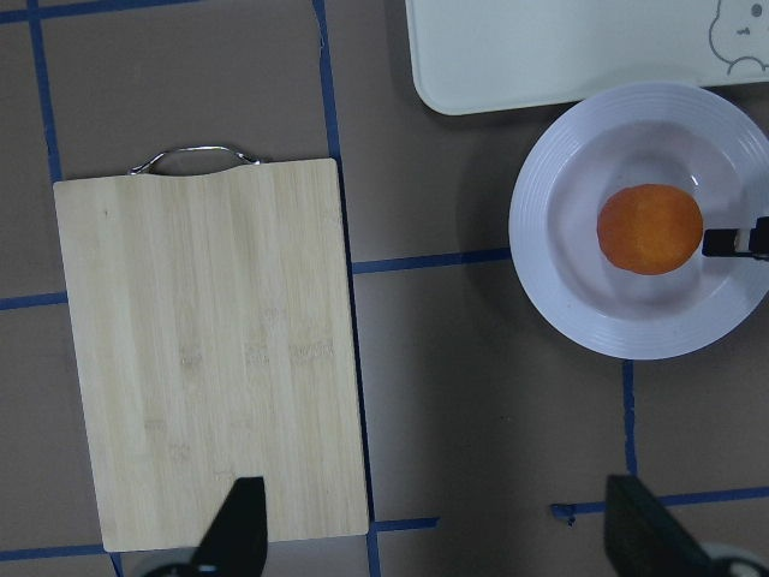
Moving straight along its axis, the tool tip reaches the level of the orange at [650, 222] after 0.26 m.
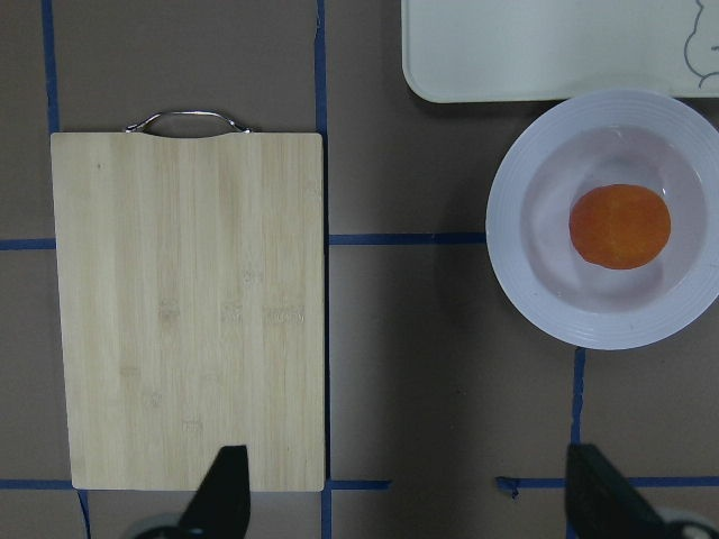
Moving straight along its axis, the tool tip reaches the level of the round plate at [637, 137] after 0.30 m.
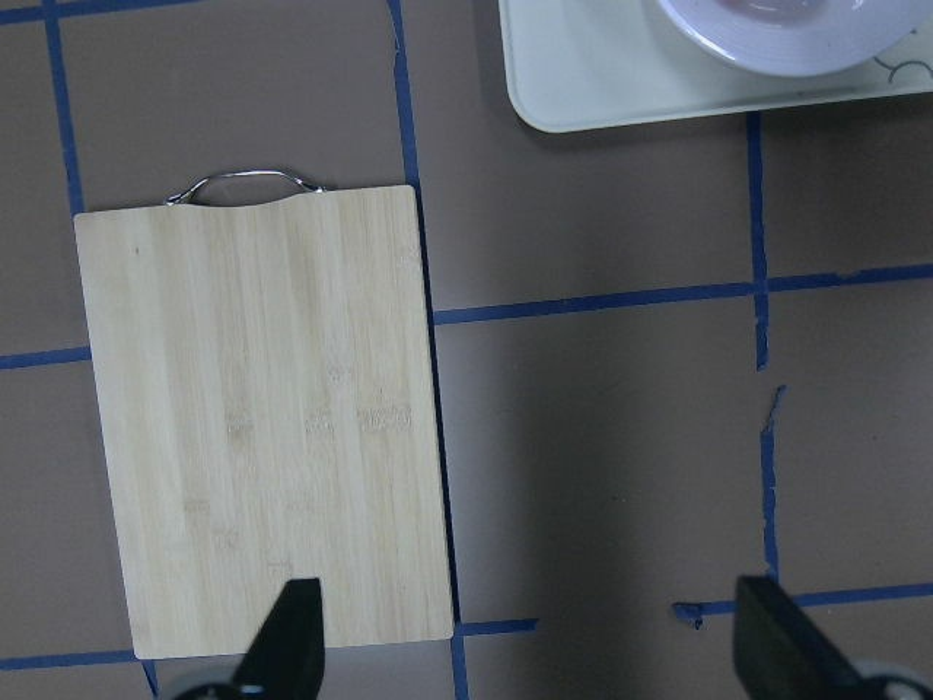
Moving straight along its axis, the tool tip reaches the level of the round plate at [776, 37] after 0.33 m.
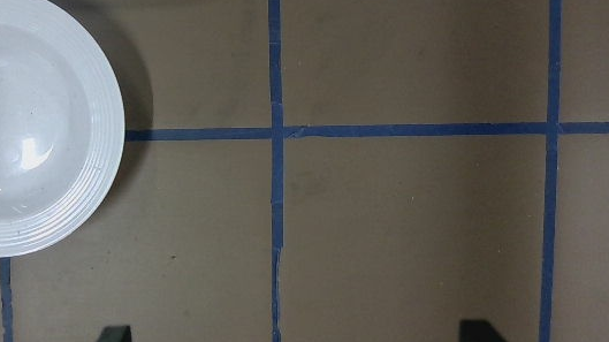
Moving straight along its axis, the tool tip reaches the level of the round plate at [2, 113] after 0.31 m.
